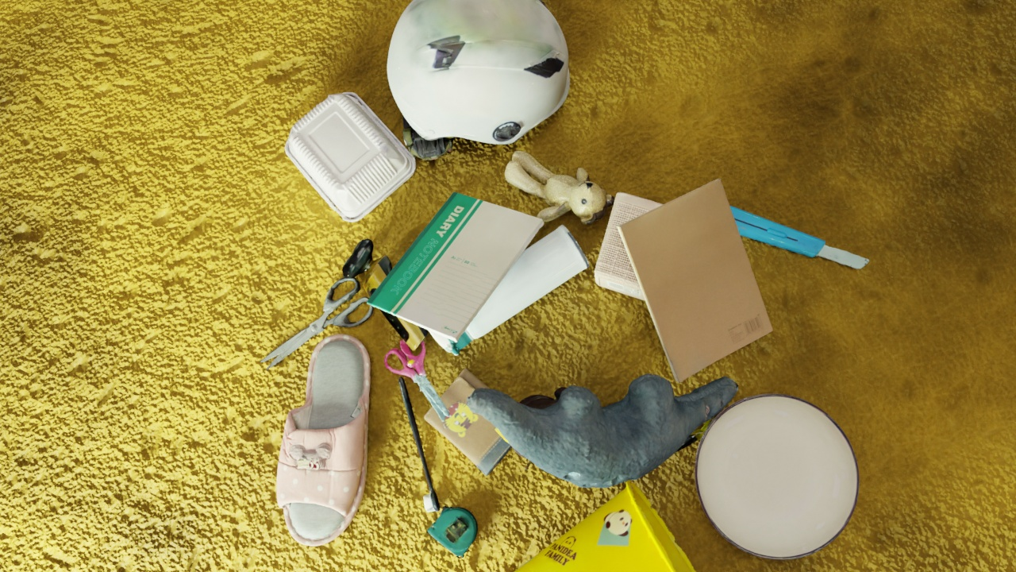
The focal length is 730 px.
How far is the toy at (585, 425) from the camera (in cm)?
85.1
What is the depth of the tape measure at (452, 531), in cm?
92.0
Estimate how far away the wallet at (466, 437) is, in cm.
94.5
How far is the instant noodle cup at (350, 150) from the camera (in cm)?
103.7
